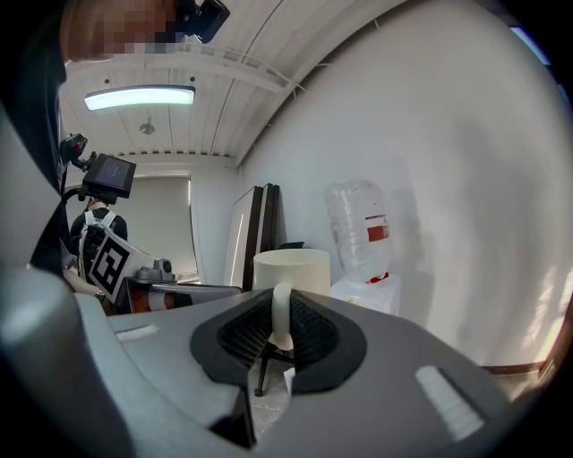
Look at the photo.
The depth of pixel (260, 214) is 1.48m.
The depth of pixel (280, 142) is 1.52m.
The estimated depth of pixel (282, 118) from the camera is 1.47m.
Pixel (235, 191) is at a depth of 2.46m.
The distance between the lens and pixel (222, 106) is 1.30m.
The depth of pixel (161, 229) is 1.83m.
